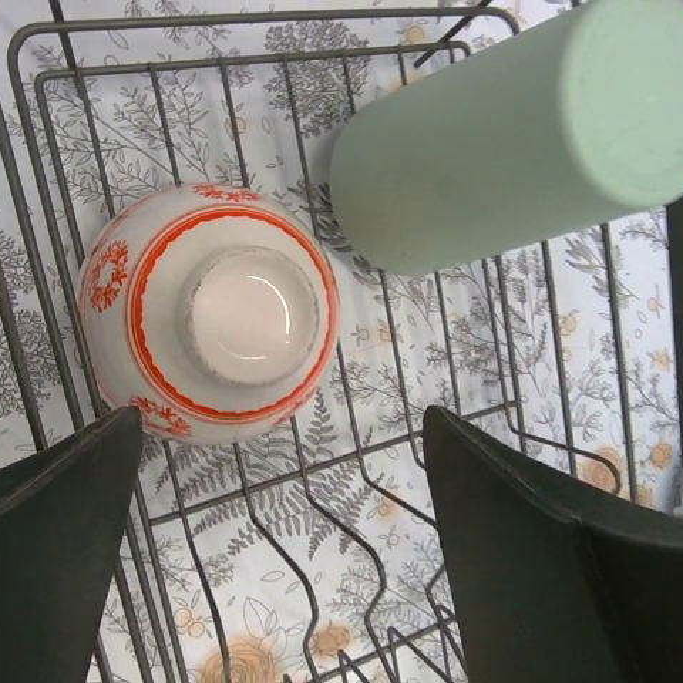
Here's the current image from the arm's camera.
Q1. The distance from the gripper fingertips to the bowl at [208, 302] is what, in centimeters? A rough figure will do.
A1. 5 cm

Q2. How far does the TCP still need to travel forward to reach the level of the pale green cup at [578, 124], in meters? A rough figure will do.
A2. 0.06 m

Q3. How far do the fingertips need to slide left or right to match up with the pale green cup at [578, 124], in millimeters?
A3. right by 79 mm

